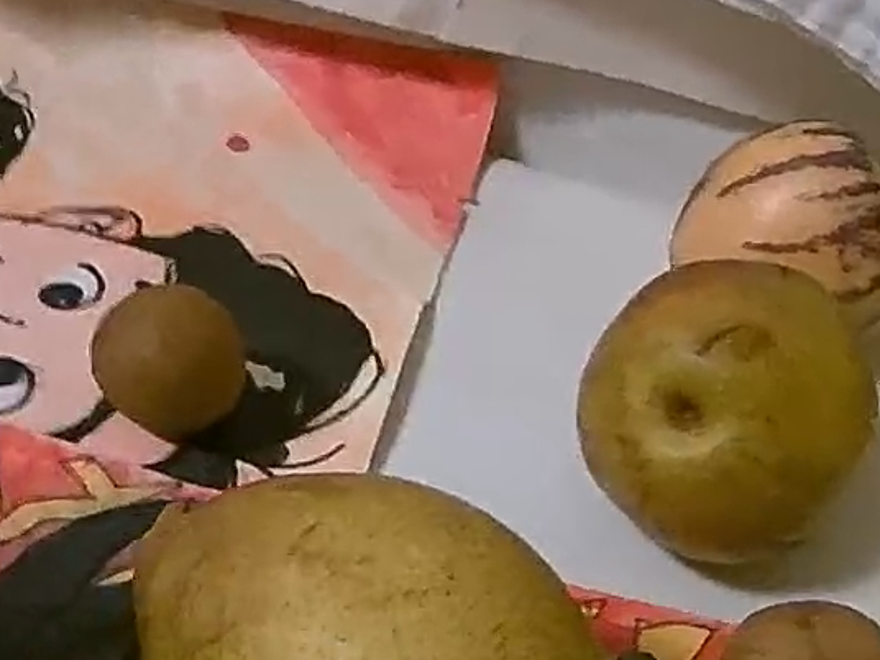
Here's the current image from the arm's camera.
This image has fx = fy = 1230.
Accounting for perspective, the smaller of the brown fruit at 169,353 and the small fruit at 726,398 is the brown fruit.
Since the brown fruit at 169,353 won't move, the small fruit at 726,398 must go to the left in the image to meet it.
